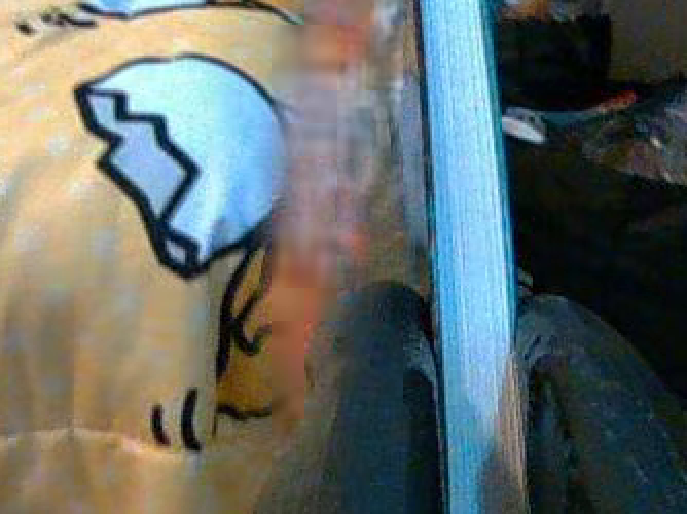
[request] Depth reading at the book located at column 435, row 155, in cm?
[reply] ~9.9 centimeters
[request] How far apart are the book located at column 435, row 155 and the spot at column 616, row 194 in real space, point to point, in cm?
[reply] ~85.8 centimeters
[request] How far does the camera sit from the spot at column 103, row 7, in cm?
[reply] ~45.6 centimeters
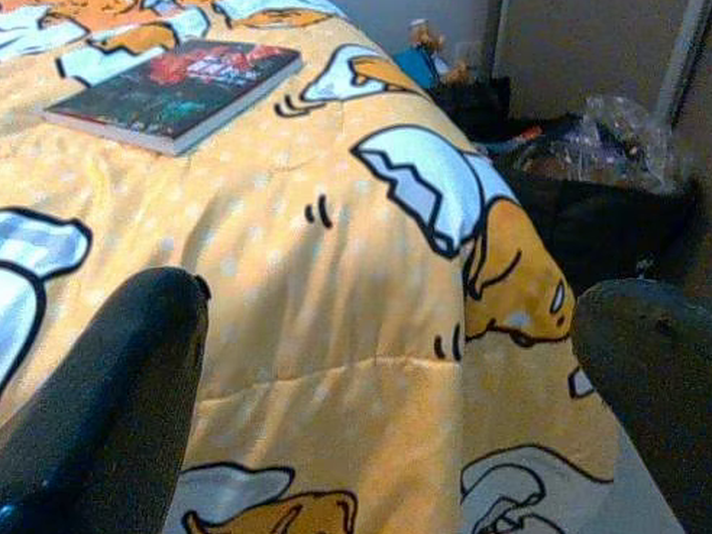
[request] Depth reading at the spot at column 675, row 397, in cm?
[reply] ~8.0 centimeters
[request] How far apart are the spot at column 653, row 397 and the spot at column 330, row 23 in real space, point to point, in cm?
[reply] ~72.5 centimeters
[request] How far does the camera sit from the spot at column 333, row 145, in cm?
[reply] ~45.4 centimeters
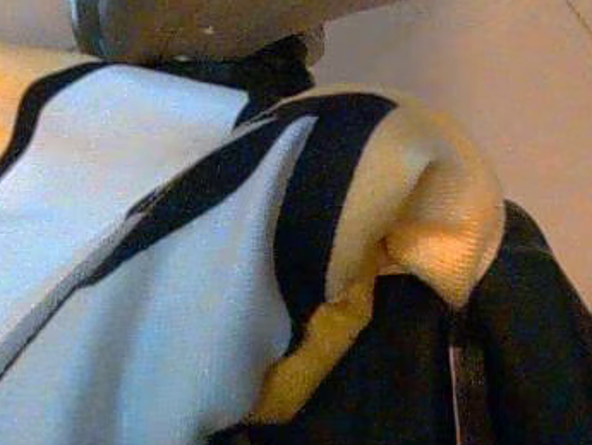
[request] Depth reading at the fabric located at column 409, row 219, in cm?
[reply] ~7.4 centimeters
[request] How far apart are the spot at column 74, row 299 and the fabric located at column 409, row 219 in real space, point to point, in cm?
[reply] ~3.4 centimeters
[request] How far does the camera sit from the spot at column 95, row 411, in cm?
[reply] ~6.4 centimeters
